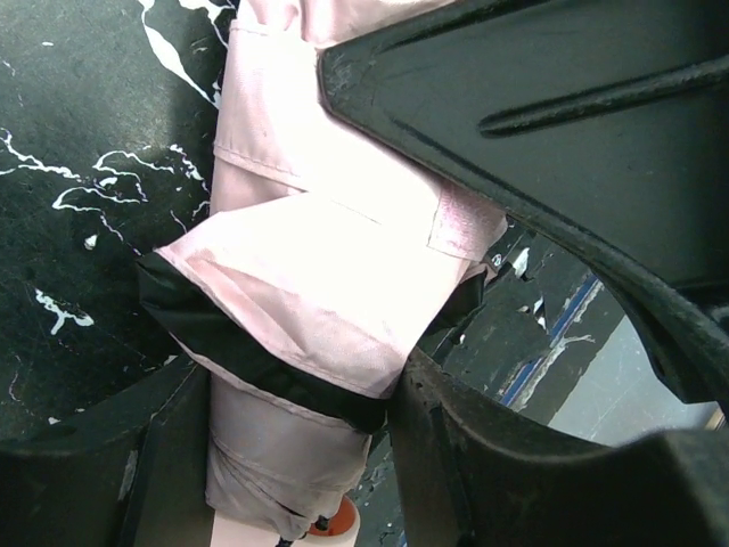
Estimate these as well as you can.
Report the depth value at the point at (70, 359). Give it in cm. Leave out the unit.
12

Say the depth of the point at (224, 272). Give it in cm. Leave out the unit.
9

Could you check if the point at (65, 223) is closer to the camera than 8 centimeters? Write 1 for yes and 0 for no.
0

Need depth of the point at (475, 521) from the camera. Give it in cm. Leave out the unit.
6

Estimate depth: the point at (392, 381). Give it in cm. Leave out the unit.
11

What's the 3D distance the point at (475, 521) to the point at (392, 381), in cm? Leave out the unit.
5

